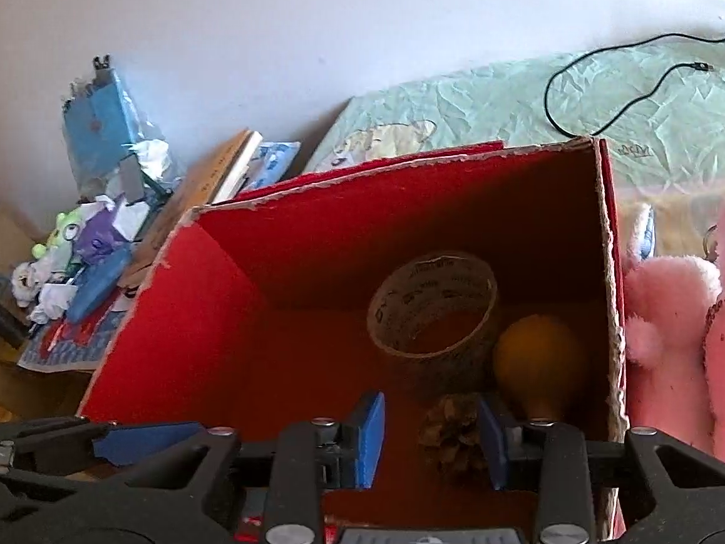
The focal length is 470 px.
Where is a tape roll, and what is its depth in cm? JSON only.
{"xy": [434, 311], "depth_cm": 33.6}
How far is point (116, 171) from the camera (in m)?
0.763
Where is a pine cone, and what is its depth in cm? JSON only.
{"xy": [452, 440], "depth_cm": 24.5}
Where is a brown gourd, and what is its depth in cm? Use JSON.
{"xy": [538, 362], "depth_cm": 24.1}
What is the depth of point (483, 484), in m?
0.255
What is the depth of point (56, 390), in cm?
96.2
